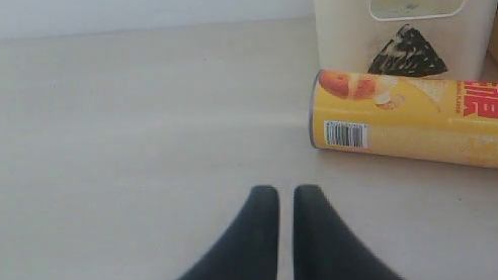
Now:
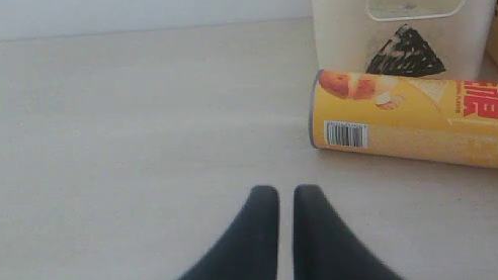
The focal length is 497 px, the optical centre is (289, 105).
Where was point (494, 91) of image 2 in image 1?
[494, 91]
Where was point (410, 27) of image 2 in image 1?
[412, 27]
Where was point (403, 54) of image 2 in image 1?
[405, 54]
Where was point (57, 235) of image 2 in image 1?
[58, 232]
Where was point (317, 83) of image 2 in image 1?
[317, 83]
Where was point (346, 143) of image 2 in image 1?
[346, 142]
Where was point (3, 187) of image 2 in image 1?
[5, 185]
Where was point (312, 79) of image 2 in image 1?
[312, 79]
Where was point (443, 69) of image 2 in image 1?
[445, 69]
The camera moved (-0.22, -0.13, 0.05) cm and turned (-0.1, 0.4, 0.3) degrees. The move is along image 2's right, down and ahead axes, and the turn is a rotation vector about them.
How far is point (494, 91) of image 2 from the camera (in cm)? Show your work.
Same point in image 1: (494, 91)
Lens distortion: small
Corrected for the turn = (494, 91) rotated by (0.1, -0.4, -0.3) degrees = (490, 89)
Disparity in x = 490 - 494 = -4 px, too small to triangulate
Depth by eye ~ 37.5 cm
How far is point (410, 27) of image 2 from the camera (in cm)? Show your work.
Same point in image 1: (412, 27)
Lens distortion: small
Corrected for the turn = (412, 27) rotated by (0.1, -0.4, -0.3) degrees = (408, 26)
Disparity in x = 408 - 410 = -2 px, too small to triangulate
Depth by eye ~ 44.3 cm
